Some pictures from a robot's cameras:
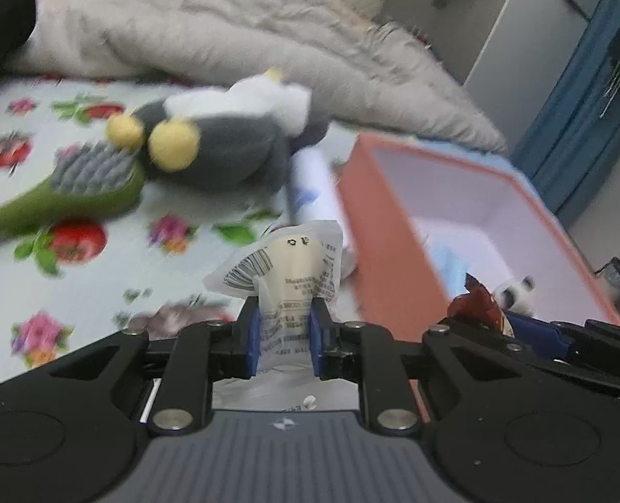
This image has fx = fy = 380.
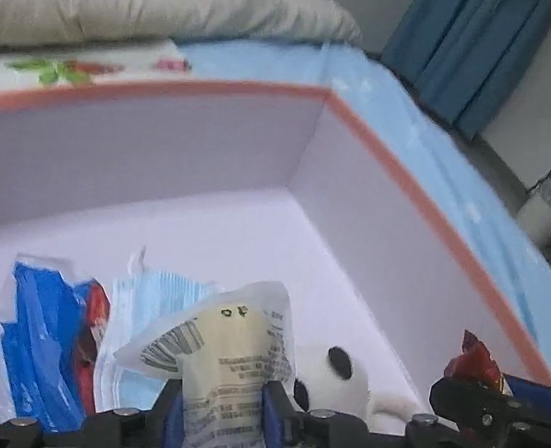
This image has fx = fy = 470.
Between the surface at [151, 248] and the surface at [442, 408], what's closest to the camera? The surface at [442, 408].
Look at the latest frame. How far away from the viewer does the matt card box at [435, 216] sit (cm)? 31.1 cm.
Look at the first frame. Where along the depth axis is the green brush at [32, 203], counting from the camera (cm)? 31.2 cm.
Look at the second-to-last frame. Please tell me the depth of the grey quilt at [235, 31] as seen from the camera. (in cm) 62.3 cm.
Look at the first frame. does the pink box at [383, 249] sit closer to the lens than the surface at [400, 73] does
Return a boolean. True
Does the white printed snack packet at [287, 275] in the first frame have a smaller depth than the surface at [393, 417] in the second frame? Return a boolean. True
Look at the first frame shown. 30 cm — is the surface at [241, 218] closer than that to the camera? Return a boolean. False
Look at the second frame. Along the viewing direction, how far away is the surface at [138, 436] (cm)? 9.2 cm.
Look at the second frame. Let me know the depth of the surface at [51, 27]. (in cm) 46.2 cm.
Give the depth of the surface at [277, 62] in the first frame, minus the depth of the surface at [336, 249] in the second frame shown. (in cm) 22.6 cm.
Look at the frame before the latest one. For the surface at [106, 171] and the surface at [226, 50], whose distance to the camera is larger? The surface at [226, 50].
